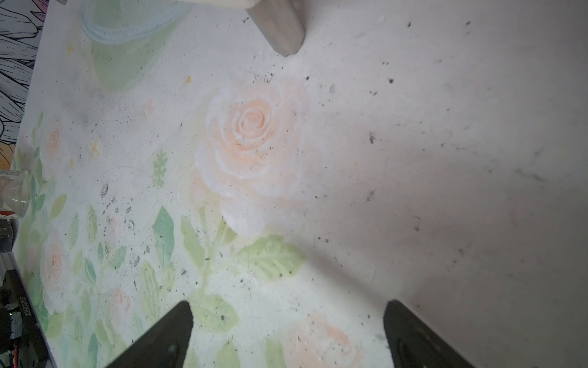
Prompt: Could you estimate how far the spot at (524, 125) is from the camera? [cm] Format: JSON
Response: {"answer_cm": 9}

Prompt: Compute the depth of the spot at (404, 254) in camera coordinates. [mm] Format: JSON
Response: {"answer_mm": 108}

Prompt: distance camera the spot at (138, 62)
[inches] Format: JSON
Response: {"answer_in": 9}

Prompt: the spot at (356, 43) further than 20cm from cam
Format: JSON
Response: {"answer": false}

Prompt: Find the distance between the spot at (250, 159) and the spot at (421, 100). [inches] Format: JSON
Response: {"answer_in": 4}

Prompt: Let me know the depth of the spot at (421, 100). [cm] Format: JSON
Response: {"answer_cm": 11}

